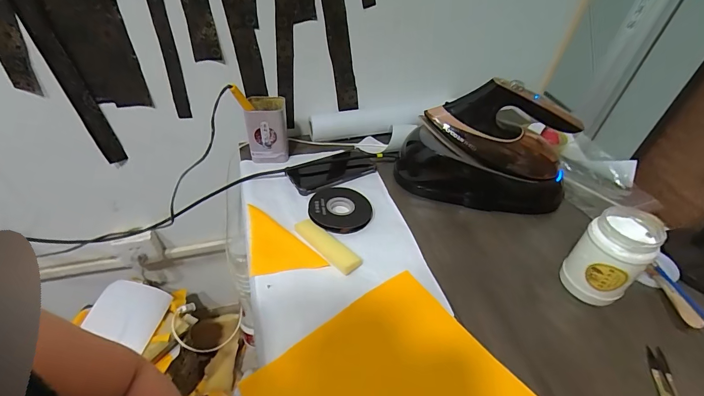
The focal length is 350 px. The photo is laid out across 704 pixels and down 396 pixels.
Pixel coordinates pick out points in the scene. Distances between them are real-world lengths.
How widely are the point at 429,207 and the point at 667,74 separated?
0.512 metres

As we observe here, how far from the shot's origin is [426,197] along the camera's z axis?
2.143 feet

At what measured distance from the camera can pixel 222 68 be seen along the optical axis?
2.254ft

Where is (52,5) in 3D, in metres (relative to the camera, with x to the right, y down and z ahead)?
(-0.467, -0.301, 0.552)

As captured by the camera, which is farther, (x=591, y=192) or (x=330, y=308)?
(x=591, y=192)

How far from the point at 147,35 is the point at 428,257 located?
1.994ft

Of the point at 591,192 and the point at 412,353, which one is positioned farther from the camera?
the point at 591,192

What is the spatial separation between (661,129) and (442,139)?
0.413 meters

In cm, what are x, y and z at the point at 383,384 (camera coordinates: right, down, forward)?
(3.7, 21.4, 40.6)

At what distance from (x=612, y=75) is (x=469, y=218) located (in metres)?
0.415

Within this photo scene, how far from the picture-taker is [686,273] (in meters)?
0.523

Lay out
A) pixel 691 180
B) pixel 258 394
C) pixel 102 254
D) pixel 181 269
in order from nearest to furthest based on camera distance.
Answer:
pixel 258 394, pixel 691 180, pixel 102 254, pixel 181 269

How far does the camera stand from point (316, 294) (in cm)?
48.6

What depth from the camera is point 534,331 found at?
47.1 cm

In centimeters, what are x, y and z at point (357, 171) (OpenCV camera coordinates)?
(1.1, -5.3, 69.8)

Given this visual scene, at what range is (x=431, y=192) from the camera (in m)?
0.650

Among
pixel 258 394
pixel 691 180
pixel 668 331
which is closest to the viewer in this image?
pixel 258 394

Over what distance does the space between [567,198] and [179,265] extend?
95.3cm

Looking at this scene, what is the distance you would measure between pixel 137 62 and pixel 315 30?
0.324 metres

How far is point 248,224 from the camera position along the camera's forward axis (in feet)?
1.866

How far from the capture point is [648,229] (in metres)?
0.455

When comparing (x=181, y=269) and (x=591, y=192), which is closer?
(x=591, y=192)

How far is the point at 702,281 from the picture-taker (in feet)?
1.698
